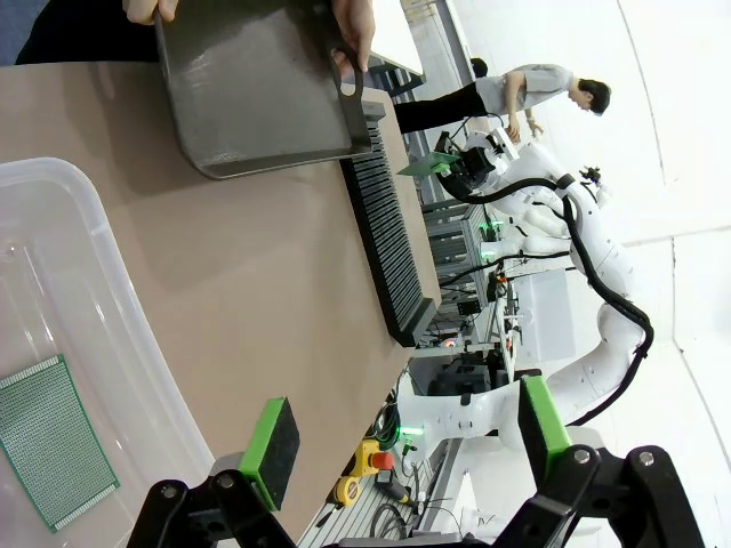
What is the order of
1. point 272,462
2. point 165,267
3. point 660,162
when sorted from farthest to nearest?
point 660,162, point 165,267, point 272,462

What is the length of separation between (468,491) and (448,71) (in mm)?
3701

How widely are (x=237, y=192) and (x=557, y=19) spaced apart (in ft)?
13.624

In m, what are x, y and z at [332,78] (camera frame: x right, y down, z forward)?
(-0.051, -0.314, 0.591)

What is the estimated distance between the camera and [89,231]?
20.7cm

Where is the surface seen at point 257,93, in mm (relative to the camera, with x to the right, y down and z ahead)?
(-127, -220, 442)

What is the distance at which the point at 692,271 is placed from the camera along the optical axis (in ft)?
11.605

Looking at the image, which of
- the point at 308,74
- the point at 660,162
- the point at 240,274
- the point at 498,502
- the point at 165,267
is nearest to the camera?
the point at 165,267

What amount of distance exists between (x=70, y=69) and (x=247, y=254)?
28.9 centimetres

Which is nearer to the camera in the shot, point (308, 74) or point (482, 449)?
point (308, 74)

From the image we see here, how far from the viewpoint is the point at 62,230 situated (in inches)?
8.46

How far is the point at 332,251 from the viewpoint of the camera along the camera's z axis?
660 millimetres

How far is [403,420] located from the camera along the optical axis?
103.9 centimetres

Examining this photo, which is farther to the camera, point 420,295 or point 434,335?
point 434,335

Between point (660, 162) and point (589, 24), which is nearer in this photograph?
point (589, 24)

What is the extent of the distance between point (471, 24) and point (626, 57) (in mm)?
1608

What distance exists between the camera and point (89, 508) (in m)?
0.241

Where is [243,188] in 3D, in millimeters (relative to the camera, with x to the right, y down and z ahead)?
(-149, -112, 484)

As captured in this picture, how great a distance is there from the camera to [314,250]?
1.999ft

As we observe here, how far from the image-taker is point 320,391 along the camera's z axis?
22.48 inches

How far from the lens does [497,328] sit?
282.9cm

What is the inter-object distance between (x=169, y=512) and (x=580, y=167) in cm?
440.8

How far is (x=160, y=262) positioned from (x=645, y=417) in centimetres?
394.2
